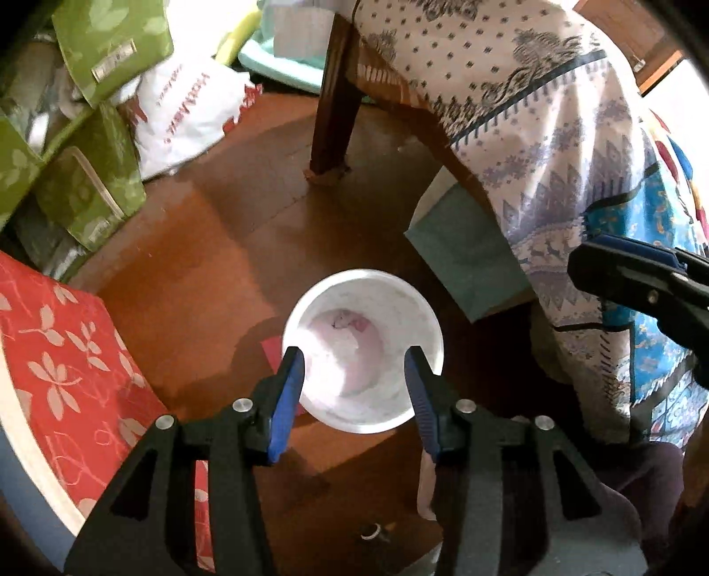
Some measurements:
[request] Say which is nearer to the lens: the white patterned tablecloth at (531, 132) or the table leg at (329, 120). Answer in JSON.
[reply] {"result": "white patterned tablecloth"}
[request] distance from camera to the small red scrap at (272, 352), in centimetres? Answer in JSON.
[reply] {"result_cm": 44.1}
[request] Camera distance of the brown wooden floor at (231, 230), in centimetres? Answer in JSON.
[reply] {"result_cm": 47.8}
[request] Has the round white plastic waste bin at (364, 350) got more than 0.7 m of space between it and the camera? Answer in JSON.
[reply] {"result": false}
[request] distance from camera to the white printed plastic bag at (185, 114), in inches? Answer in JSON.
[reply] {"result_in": 15.6}
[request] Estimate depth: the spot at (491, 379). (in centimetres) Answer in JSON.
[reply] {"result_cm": 51.3}
